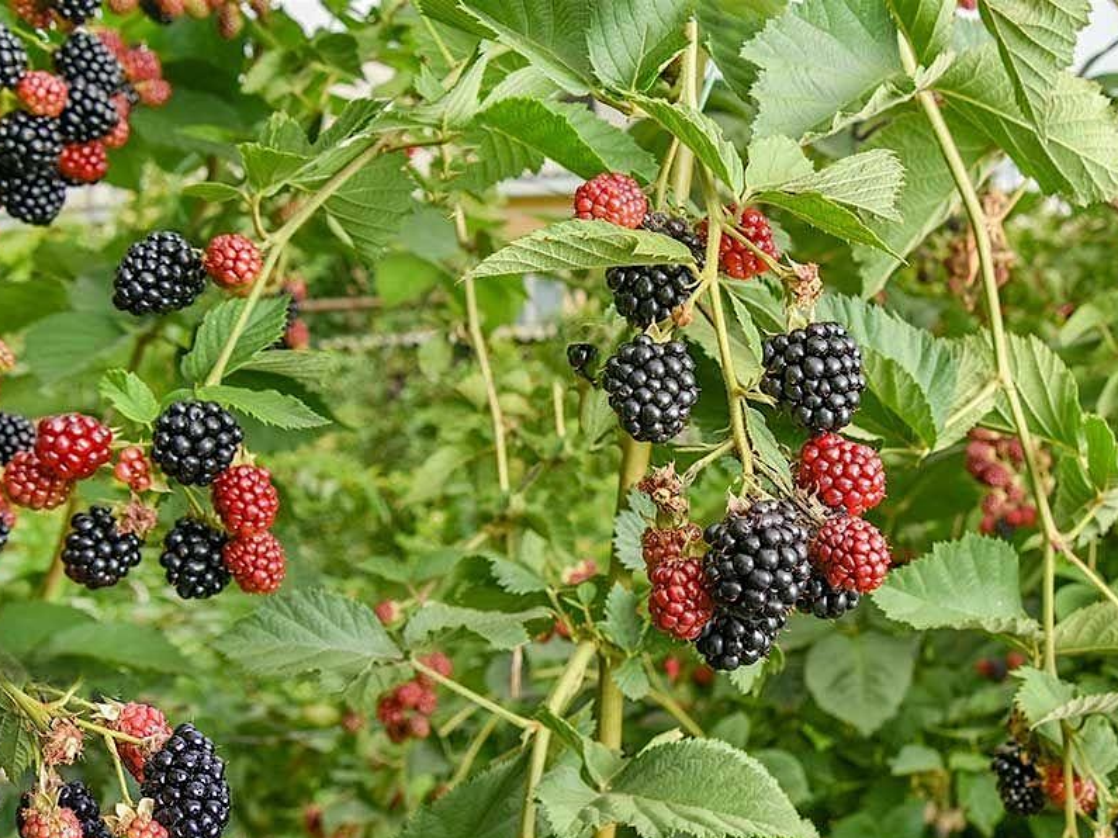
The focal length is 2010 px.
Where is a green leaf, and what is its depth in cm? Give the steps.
Location: (581, 250)
Edges: (471, 270), (685, 246)
Apparent size = √((685 - 471)² + (270 - 246)²) = 215 px
Physical size ≈ 4.3 cm
Depth = focal length × physical size / apparent size = 2010 × 4.3 / 215 = 40.2 cm
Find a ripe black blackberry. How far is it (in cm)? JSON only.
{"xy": [187, 789], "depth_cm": 44.7}
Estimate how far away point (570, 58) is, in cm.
45.2
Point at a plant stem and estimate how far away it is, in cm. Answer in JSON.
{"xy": [612, 743], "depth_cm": 53.5}
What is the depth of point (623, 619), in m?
0.494
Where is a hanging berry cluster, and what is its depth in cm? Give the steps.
Location: (753, 530)
Edges: (632, 179), (774, 644)
Apparent size = √((774 - 632)² + (644 - 179)²) = 486 px
Physical size ≈ 10.1 cm
Depth = focal length × physical size / apparent size = 2010 × 10.1 / 486 = 41.8 cm
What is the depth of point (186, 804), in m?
0.446
